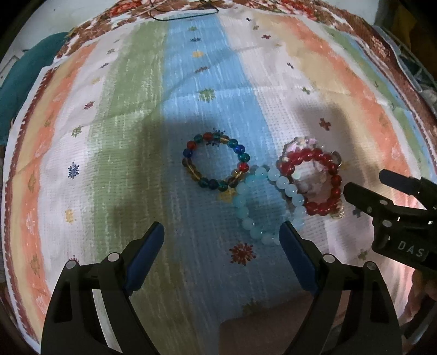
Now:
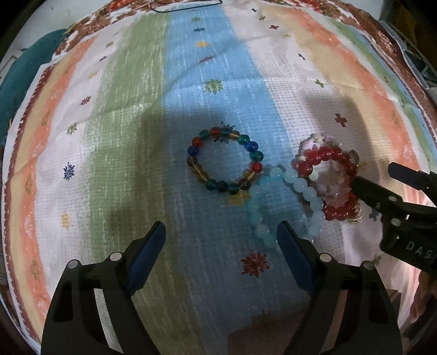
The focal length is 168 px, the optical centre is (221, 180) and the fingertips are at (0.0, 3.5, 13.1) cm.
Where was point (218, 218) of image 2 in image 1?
[209, 212]
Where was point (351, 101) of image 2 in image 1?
[336, 107]
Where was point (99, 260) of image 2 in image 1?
[99, 256]
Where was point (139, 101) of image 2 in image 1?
[139, 107]
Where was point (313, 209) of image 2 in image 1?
[295, 204]
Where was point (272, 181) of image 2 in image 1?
[257, 179]
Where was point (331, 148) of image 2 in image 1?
[313, 150]
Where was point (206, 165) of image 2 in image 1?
[199, 166]
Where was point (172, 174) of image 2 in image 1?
[169, 173]
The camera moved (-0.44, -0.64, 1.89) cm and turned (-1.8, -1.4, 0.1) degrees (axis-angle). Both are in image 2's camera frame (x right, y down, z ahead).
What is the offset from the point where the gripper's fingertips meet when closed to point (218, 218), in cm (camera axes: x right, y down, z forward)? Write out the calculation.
Match in image 1: (209, 212)
Lens distortion: too large to triangulate
Depth ≈ 13.0 cm
Right of the camera = (x - centre x) * depth / focal length = (218 - 221) * 13.0 / 168 = -0.2 cm
Down from the camera = (y - centre y) * depth / focal length = (218 - 180) * 13.0 / 168 = 2.9 cm
From the fingertips = (right, down, depth) - fingertips = (-0.2, 2.9, 13.0) - (0.0, 3.5, 13.1) = (-0.2, -0.6, -0.1) cm
Between the fingers? yes
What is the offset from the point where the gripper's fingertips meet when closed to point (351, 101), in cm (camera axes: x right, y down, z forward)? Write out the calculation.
Match in image 1: (336, 107)
Lens distortion: too large to triangulate
Depth ≈ 16.3 cm
Right of the camera ≈ 18.2 cm
Down from the camera ≈ -11.0 cm
From the fingertips = (right, down, depth) - fingertips = (18.2, -11.0, 16.3) - (0.0, 3.5, 13.1) = (18.2, -14.5, 3.2) cm
Between the fingers? no
